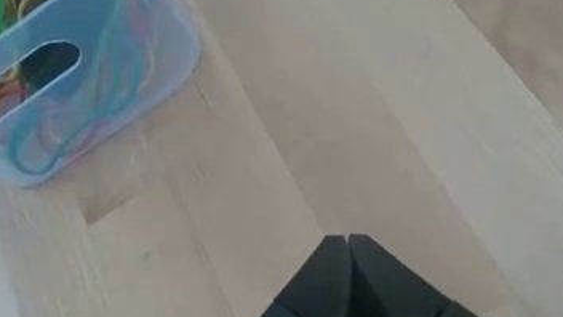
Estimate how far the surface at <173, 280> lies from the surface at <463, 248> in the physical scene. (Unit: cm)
~11.5 centimeters

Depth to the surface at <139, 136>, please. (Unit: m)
~0.245 meters

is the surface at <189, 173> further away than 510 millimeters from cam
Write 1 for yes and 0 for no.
0

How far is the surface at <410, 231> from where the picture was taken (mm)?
~189 millimeters

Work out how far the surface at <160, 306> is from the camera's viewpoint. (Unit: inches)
~8.4 inches

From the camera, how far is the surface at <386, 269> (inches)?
~3.5 inches

